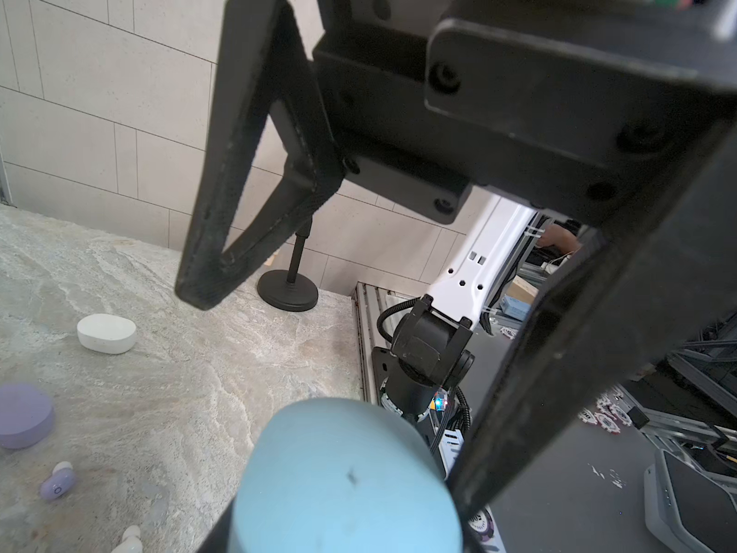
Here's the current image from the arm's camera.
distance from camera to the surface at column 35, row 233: 46.2 centimetres
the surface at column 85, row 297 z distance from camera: 39.1 centimetres
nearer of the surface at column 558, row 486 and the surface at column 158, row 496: The surface at column 158, row 496
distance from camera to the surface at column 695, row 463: 57.9 centimetres
